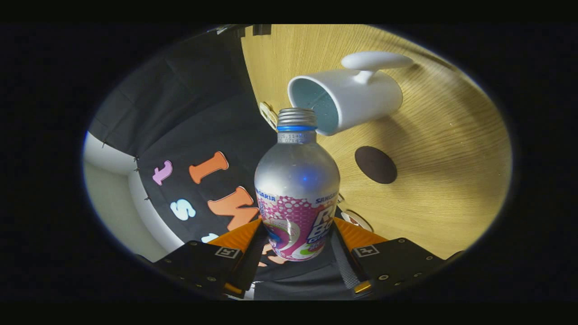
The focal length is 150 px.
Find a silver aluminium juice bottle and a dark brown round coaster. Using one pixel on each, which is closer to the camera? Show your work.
Silver aluminium juice bottle: at (298, 172), depth: about 8.6 cm
Dark brown round coaster: at (376, 165), depth: about 18.7 cm
Comparison: 8.6 < 18.7
Closer: silver aluminium juice bottle
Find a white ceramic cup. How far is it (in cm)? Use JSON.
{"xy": [352, 95], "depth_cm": 7.9}
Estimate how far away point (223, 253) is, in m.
0.068
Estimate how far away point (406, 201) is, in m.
0.159
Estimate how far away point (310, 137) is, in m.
0.096
